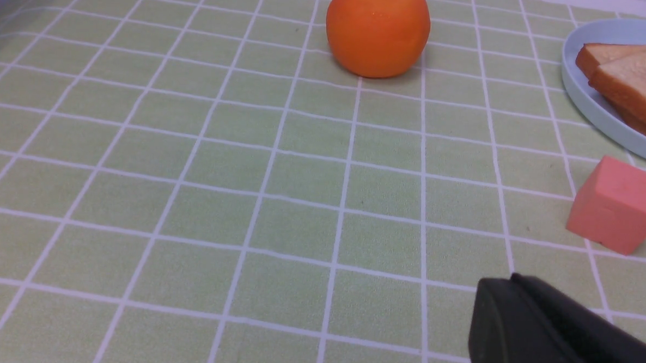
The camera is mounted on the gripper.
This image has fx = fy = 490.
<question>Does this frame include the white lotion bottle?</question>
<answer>No</answer>
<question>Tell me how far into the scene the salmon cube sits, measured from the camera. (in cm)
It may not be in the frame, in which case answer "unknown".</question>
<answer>26.8</answer>
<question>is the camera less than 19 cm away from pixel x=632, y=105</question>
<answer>No</answer>
